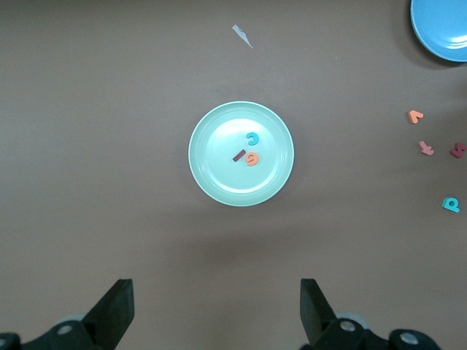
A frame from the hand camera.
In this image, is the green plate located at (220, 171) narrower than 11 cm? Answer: No.
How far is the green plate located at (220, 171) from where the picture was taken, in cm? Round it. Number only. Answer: 55
